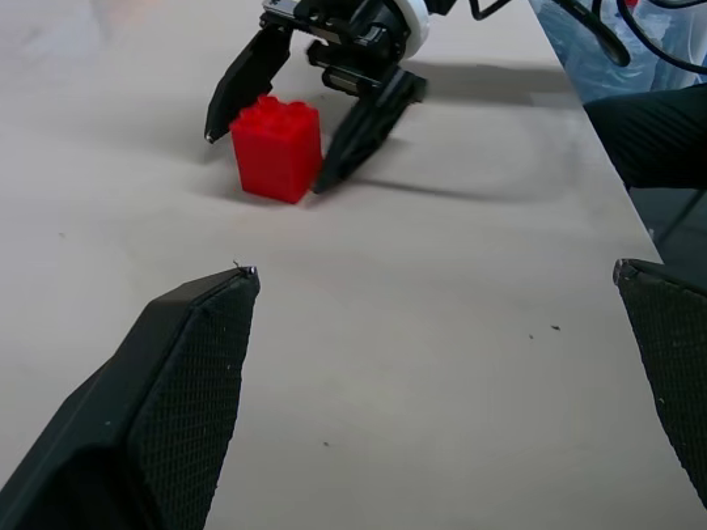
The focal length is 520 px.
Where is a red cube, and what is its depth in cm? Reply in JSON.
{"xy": [275, 135], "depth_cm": 23.0}
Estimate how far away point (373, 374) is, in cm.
18.6
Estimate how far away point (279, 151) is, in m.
0.234
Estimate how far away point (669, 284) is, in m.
0.085
